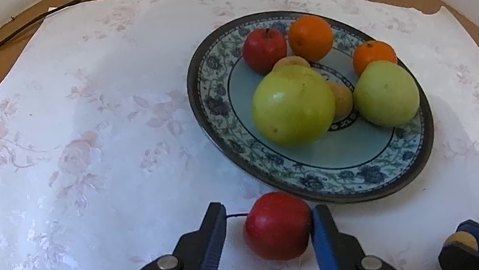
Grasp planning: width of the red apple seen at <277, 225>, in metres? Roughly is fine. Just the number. 0.03
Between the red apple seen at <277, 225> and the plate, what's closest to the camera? red apple
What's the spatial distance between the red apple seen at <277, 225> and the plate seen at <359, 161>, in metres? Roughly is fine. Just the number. 0.08
